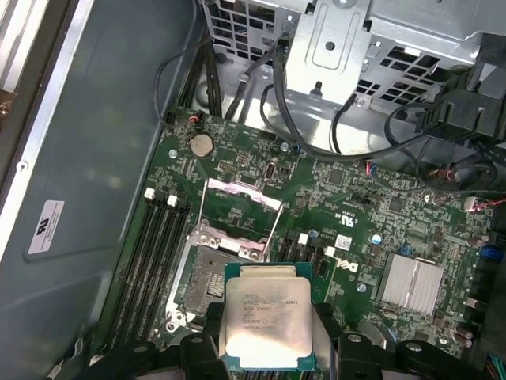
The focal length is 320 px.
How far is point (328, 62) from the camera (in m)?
0.203
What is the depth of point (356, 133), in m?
0.295
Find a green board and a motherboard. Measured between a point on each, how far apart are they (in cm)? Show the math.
Green board: pixel (333, 199), depth ≈ 27.9 cm
Motherboard: pixel (394, 259), depth ≈ 26.6 cm
Offset across the image ≈ 7.0 cm
Depth offset = 27.9 - 26.6 = 1.3 cm
Total distance = √(offset across the image² + depth offset²) = √(7.0² + 1.3²) = 7.1 cm
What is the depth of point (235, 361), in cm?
15.5
